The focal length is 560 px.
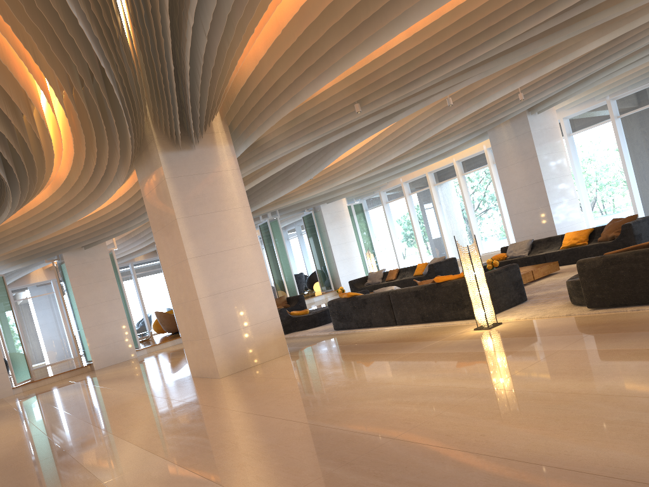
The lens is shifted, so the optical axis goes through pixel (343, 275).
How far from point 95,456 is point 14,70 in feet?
13.2

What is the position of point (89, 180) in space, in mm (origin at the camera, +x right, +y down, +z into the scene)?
(-4701, -1761, 10364)

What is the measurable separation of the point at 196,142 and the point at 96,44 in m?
3.76

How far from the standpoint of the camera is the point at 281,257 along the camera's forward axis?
834 inches

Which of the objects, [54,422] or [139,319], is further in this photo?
[139,319]

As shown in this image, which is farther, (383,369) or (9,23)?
(383,369)

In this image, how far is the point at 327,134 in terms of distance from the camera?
10.8 m

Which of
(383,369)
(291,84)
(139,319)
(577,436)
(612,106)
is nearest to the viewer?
(577,436)

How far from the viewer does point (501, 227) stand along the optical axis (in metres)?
18.4

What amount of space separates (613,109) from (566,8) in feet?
27.9

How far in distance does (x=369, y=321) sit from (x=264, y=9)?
5.30 m

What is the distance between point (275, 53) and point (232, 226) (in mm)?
2985

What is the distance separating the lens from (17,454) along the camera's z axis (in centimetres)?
676

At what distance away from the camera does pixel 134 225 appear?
1501 cm

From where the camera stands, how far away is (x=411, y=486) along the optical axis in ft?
9.86

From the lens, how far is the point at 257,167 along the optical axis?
11.5 metres

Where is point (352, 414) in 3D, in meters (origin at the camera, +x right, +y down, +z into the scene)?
(0.07, 1.15, 4.68)

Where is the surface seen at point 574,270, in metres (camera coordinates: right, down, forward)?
(4.13, -0.10, 10.07)

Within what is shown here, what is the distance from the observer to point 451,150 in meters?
16.9

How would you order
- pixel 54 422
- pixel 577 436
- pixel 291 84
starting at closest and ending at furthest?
pixel 577 436 → pixel 291 84 → pixel 54 422

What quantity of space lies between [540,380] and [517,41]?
5344 mm

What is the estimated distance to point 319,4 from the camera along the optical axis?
5.90 meters

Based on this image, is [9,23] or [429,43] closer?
[9,23]
